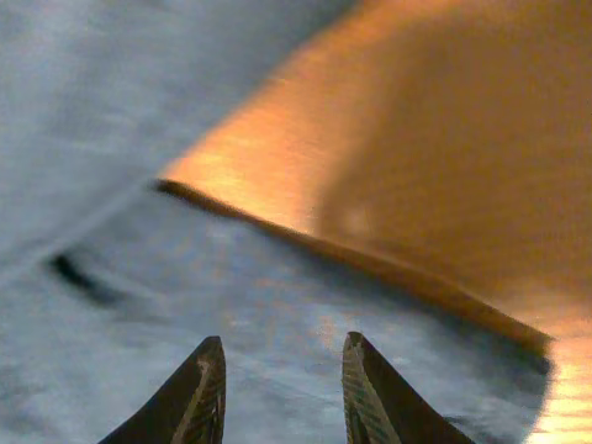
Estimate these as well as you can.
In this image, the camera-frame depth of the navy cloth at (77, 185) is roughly 0.170 meters.
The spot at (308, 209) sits 0.138 meters from the camera.
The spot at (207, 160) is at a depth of 0.149 meters.
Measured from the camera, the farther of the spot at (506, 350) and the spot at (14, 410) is the spot at (14, 410).
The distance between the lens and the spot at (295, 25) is 0.134 meters.
